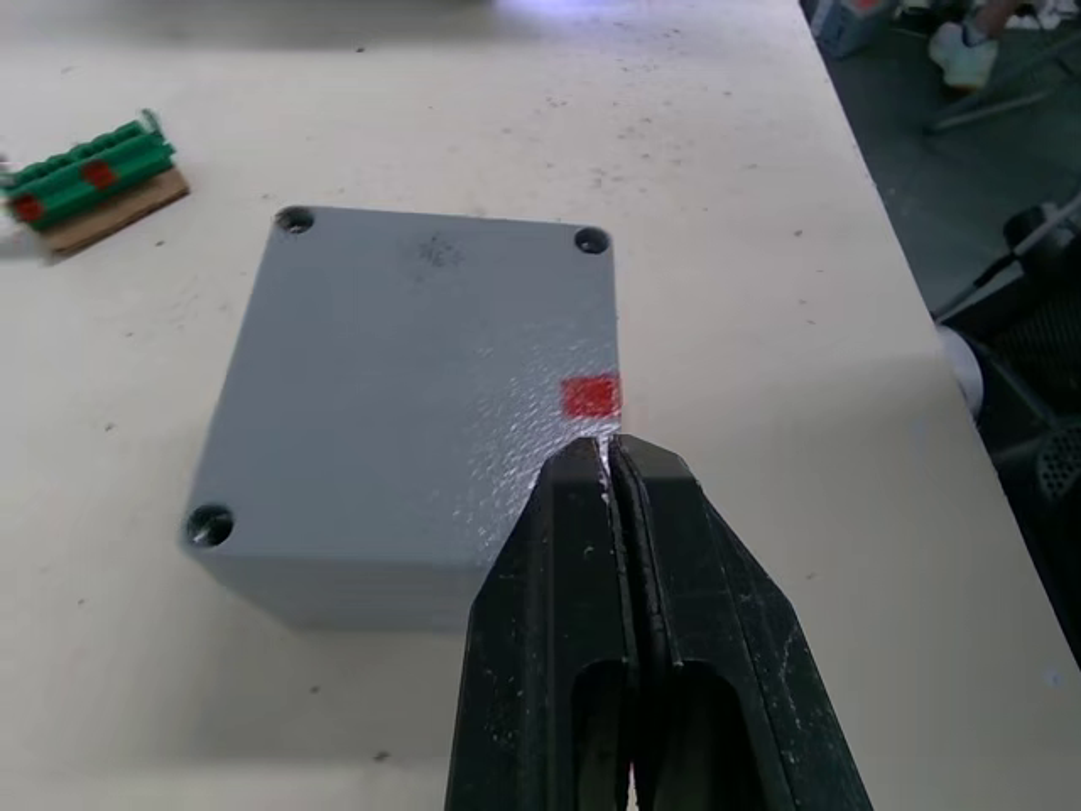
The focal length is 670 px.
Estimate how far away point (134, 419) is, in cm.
16.7
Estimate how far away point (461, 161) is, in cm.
22.6
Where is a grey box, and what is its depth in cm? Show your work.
Position in the image: (423, 353)
Edge pixels: (217, 409), (584, 435)
Span in the image = sqrt((584 - 217)**2 + (435 - 409)**2) = 368 px
True span ~ 6.2 cm
Distance = focal length * true span / span in the image = 670 * 6.2 / 368 = 11.3 cm
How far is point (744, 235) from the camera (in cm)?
22.3
